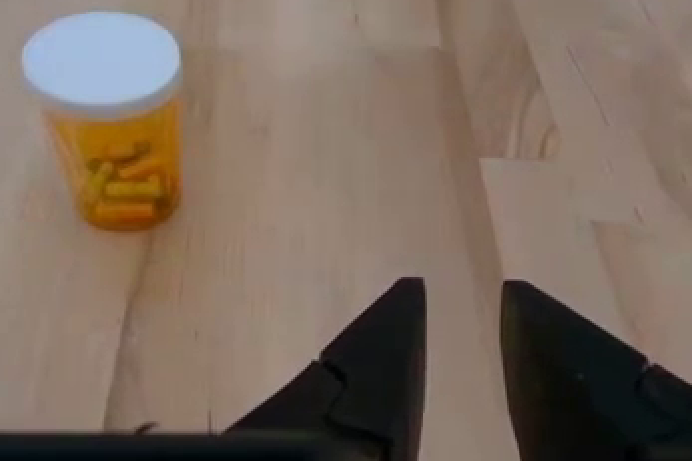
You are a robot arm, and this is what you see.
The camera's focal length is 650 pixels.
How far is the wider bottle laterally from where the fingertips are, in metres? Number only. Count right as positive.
-0.102

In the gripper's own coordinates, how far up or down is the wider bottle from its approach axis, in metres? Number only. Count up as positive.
+0.013

